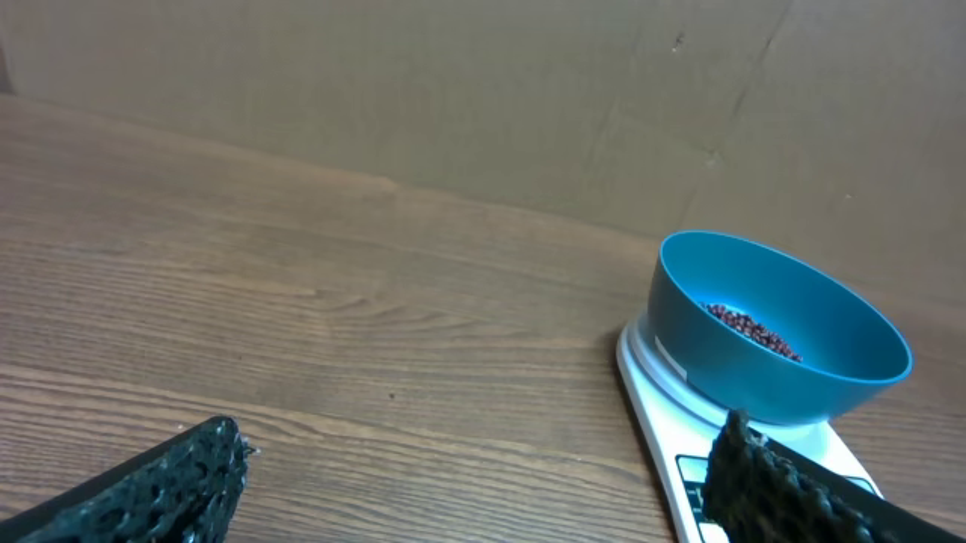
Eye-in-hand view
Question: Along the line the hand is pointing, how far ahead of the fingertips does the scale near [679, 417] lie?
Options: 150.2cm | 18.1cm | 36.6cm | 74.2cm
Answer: 18.1cm

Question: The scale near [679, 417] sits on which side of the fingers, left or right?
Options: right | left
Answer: right

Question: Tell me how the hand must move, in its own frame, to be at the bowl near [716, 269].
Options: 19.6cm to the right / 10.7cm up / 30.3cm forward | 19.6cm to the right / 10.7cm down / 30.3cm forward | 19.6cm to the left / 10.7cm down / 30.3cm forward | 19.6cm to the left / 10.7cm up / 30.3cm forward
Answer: 19.6cm to the right / 10.7cm down / 30.3cm forward

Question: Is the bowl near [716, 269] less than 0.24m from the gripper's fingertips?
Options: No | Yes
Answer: No

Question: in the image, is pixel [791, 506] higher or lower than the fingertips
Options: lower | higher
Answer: lower

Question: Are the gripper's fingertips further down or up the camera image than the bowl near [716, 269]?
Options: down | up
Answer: down

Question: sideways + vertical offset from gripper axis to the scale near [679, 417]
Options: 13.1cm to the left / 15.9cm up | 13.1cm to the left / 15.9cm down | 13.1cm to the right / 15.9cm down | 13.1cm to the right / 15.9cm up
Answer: 13.1cm to the right / 15.9cm down

